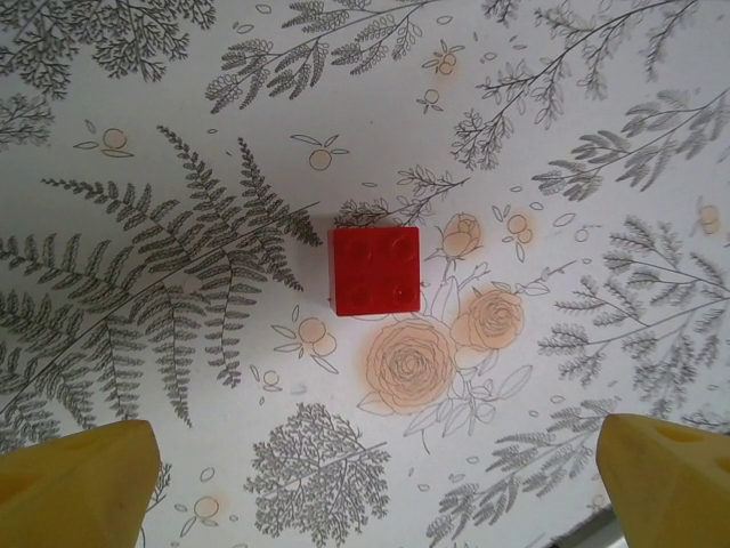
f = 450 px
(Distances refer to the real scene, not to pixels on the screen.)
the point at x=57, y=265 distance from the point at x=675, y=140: 0.264 m
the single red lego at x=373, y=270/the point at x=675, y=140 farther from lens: The point at x=675, y=140
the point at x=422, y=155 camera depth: 0.180 m
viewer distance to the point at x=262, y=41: 0.164 m
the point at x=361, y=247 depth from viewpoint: 0.158 m
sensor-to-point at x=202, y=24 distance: 0.160 m
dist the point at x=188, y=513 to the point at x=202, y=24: 0.186 m
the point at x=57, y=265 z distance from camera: 0.157 m
